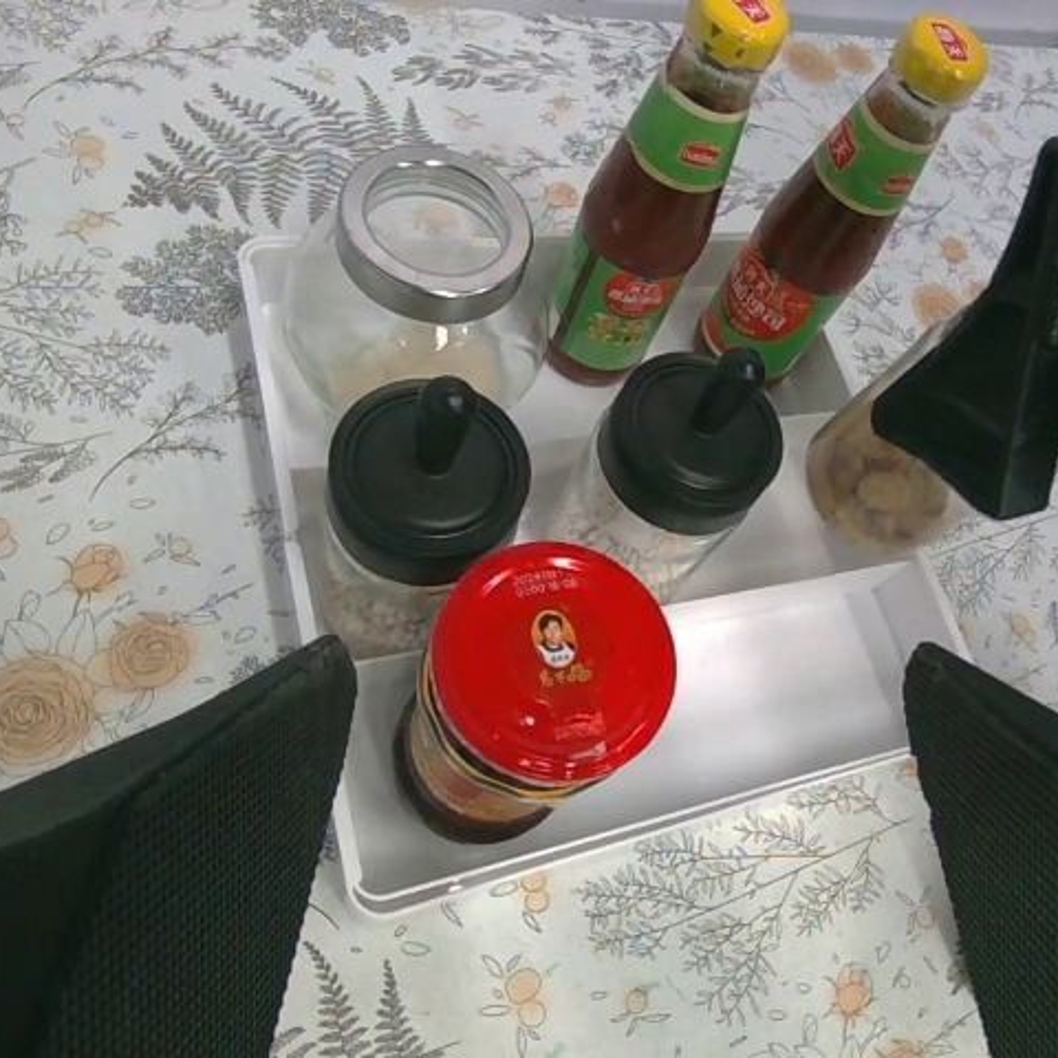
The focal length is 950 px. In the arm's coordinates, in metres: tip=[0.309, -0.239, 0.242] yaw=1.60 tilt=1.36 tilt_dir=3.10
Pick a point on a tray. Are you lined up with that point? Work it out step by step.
Tray: pixel (781, 721)
Where the gripper would land if lowered straight down: (434, 864)
Gap right in the image ~ 0.141 m
Gap up in the image ~ 0.067 m
Image right, in the arm's axes = (cos(yaw), sin(yaw)) = (cos(1.60), sin(1.60)) = (-0.029, 1.000)
Image up, in the arm's axes = (-sin(yaw), cos(yaw)) = (-1.000, -0.029)
Move = gap right * image right + gap up * image up = 0.141 * (-0.029, 1.000) + 0.067 * (-1.000, -0.029) = (-0.071, 0.139) m
New position = tip + move = (0.309, -0.239) + (-0.071, 0.139) = (0.238, -0.100) m
Distance to move = sqrt((-0.071)**2 + 0.139**2) = 0.156 m
Lined up (within 0.02 m)? 0.156 >= 0.02, so no
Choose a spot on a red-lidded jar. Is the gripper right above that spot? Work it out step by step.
Red-lidded jar: pixel (541, 704)
Where the gripper would land if lowered straight down: (434, 864)
Gap right in the image ~ 0.006 m
Gap up in the image ~ 0.021 m
Image right, in the arm's axes = (cos(yaw), sin(yaw)) = (cos(1.60), sin(1.60)) = (-0.029, 1.000)
Image up, in the arm's axes = (-sin(yaw), cos(yaw)) = (-1.000, -0.029)
Move = gap right * image right + gap up * image up = 0.006 * (-0.029, 1.000) + 0.021 * (-1.000, -0.029) = (-0.021, 0.005) m
New position = tip + move = (0.309, -0.239) + (-0.021, 0.005) = (0.288, -0.234) m
Distance to move = sqrt((-0.021)**2 + 0.005**2) = 0.022 m
Lined up (within 0.02 m)? 0.022 >= 0.02, so no
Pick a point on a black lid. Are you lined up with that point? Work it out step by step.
Black lid: pixel (430, 461)
Where the gripper would land if lowered straight down: (434, 864)
Gap right in the image ~ -0.028 m
Gap up in the image ~ 0.095 m
Image right, in the arm's axes = (cos(yaw), sin(yaw)) = (cos(1.60), sin(1.60)) = (-0.029, 1.000)
Image up, in the arm's axes = (-sin(yaw), cos(yaw)) = (-1.000, -0.029)
Move = gap right * image right + gap up * image up = -0.028 * (-0.029, 1.000) + 0.095 * (-1.000, -0.029) = (-0.094, -0.031) m
New position = tip + move = (0.309, -0.239) + (-0.094, -0.031) = (0.215, -0.270) m
Distance to move = sqrt((-0.094)**2 + (-0.031)**2) = 0.099 m
Lined up (within 0.02 m)? 0.099 >= 0.02, so no
